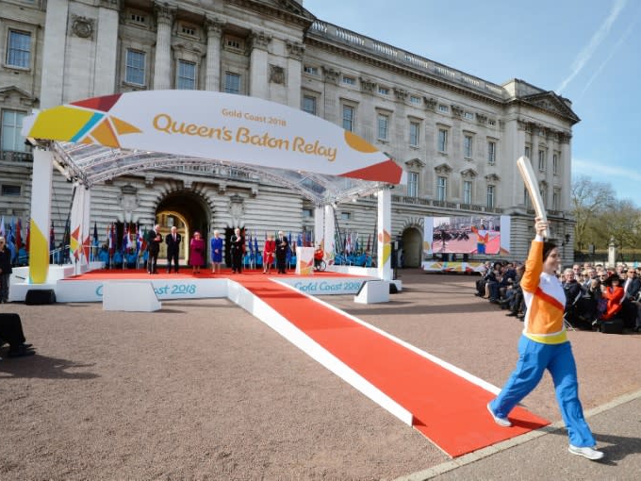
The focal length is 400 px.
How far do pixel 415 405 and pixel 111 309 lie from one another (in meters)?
7.97

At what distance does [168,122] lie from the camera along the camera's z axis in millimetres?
10853

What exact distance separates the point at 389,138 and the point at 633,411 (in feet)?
113

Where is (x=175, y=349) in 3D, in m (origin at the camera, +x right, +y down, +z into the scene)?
(-2.26, 1.70, 6.33)

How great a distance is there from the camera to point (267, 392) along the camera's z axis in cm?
461

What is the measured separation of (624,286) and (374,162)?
8022mm

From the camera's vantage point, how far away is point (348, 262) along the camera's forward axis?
2465 centimetres

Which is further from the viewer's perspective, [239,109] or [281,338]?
[239,109]

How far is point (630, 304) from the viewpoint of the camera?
946 centimetres

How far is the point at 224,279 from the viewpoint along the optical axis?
12443 millimetres

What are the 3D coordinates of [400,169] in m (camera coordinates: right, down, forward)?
(2.75, -2.44, 13.61)

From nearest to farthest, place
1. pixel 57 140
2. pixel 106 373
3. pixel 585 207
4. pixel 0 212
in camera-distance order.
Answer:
pixel 106 373 < pixel 57 140 < pixel 0 212 < pixel 585 207

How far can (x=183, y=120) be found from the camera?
11.0 metres

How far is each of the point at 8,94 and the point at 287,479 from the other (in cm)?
2839

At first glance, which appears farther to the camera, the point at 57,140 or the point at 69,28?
the point at 69,28

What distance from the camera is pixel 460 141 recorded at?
134 ft

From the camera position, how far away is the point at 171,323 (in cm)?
832

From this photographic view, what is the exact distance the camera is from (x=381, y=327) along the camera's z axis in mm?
8565

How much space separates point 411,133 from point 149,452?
3840 centimetres

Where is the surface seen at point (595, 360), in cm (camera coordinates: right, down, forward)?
(459, 201, 649)

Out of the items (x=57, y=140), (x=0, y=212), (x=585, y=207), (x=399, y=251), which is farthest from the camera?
(x=585, y=207)

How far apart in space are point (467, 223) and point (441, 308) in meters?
19.9

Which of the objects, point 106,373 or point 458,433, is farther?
point 106,373
